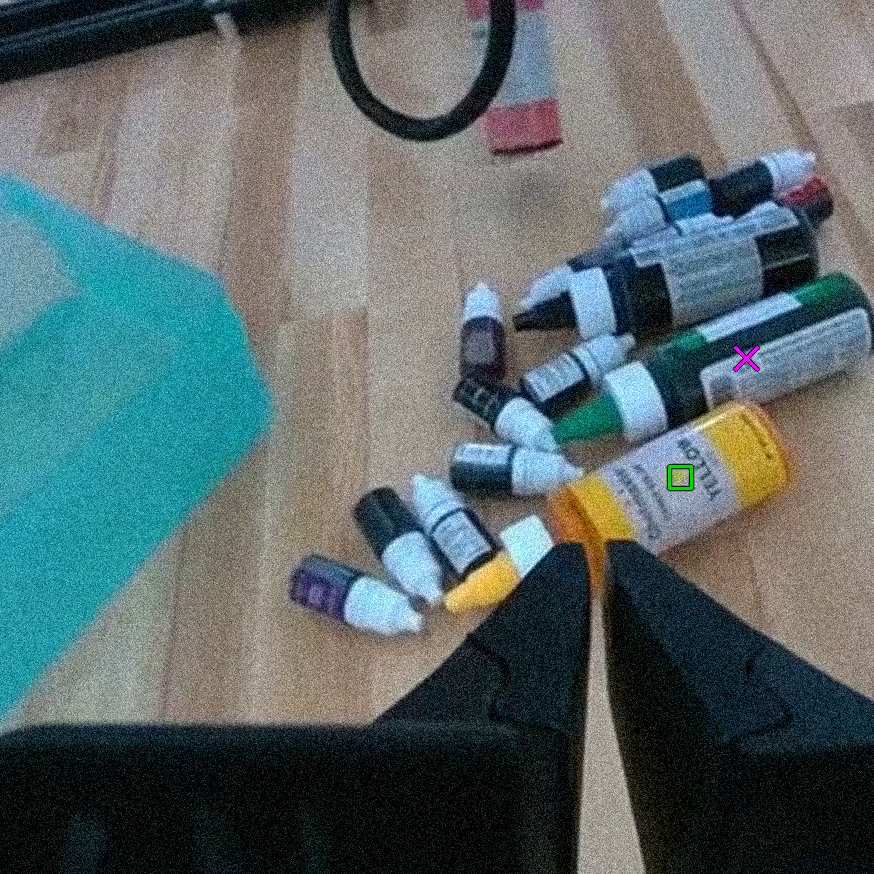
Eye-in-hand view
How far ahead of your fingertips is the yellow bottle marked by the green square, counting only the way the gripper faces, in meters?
0.136 m
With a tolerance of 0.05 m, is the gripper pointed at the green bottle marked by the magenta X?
No
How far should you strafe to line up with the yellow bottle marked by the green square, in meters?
0.038 m to the right
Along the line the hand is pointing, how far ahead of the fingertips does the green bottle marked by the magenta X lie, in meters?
0.171 m
